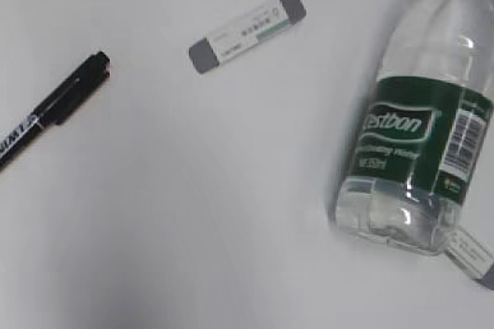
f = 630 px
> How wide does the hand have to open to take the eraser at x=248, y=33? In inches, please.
around 0.7 in
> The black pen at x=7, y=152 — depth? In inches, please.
around 12.6 in
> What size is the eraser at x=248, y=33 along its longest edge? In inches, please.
around 2.6 in
